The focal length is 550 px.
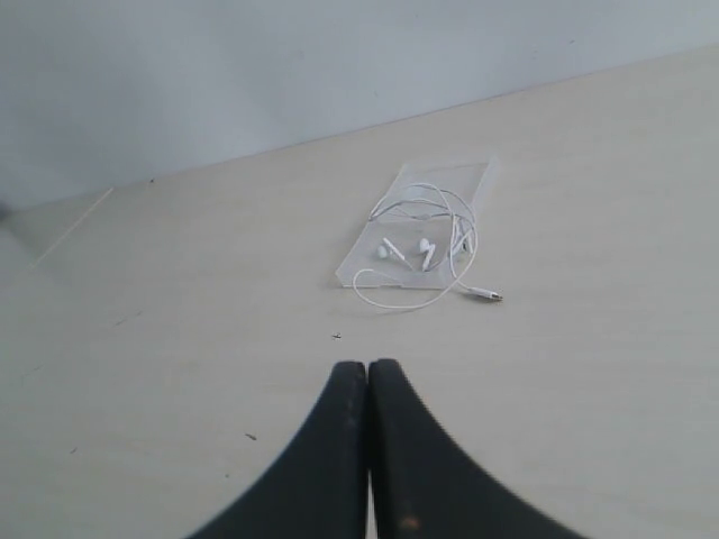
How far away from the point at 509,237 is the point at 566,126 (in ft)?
0.56

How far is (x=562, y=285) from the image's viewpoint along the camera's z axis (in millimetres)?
419

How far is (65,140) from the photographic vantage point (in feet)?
3.36

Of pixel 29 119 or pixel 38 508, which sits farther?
pixel 29 119

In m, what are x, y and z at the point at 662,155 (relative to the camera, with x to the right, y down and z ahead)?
(0.263, -0.080, 0.482)

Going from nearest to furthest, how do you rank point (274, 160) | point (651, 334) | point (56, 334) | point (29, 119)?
point (651, 334)
point (56, 334)
point (274, 160)
point (29, 119)

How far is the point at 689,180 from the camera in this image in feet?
1.47

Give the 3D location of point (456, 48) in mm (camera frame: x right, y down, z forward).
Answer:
(117, -236, 660)

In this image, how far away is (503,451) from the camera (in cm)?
34.1

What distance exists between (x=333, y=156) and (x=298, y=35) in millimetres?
159

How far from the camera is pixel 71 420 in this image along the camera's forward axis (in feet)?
1.79

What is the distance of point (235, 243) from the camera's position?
26.72 inches

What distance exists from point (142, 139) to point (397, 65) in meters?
0.49

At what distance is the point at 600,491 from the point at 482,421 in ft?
0.26

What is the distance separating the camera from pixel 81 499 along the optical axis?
18.12 inches

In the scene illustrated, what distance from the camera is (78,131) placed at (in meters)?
0.99

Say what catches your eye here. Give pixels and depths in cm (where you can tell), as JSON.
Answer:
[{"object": "case", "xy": [466, 179], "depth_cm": 57.7}, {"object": "cable", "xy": [463, 240]}]

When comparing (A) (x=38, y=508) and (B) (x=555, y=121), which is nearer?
(A) (x=38, y=508)
